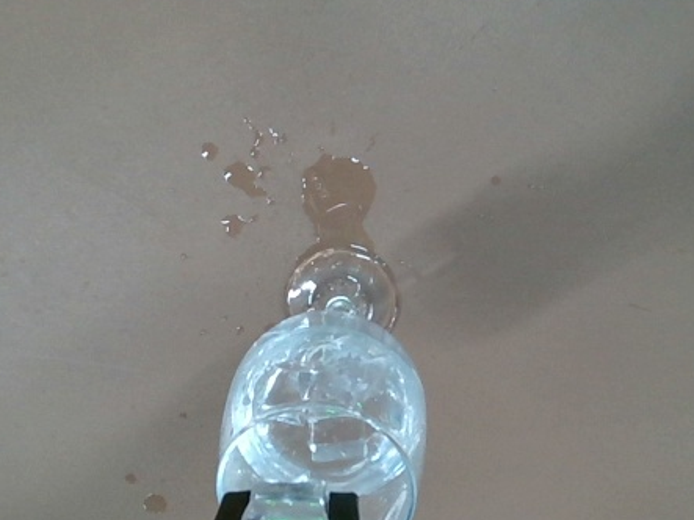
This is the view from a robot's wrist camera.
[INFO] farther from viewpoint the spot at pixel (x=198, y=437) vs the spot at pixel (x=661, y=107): spot at pixel (x=198, y=437)
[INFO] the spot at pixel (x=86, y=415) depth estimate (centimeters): 40
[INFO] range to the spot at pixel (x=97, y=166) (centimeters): 36
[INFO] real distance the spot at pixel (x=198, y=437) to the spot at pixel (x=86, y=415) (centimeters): 8
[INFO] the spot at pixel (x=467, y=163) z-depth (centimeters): 35
